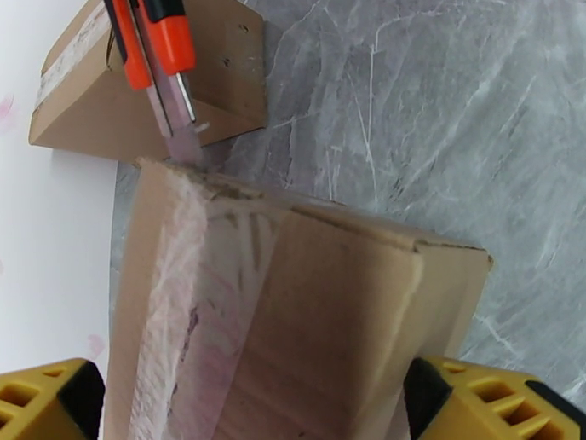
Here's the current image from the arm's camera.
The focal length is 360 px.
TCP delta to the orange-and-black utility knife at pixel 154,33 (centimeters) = 3.6 left / 8.6 up / 6.4 forward
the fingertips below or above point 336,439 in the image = above
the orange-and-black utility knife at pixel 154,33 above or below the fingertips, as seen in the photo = above
